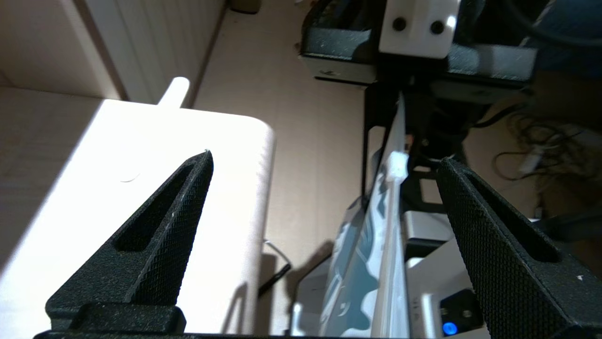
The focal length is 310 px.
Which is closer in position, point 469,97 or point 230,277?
point 469,97

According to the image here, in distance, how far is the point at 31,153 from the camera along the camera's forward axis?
12.80 inches

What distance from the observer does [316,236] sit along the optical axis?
115.4 centimetres

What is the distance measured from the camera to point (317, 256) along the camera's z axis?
111.0 cm

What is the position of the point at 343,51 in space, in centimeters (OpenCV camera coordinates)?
(2.1, -6.2, 15.1)

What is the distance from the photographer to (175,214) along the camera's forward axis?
0.090 metres

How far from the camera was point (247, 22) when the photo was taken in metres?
1.818

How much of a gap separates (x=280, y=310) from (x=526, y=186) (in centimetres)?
129.5

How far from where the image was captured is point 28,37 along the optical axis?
310 mm

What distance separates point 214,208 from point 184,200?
0.231m

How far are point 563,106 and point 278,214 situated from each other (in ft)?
5.459

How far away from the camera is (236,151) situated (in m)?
0.362

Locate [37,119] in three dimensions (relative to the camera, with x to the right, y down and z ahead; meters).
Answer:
(-0.306, -0.065, 0.350)

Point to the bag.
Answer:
(371, 254)

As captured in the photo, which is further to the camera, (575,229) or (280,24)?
(280,24)

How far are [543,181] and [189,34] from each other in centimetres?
178.7

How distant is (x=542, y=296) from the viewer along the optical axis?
6.8 centimetres

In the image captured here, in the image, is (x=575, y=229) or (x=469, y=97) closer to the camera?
(x=469, y=97)
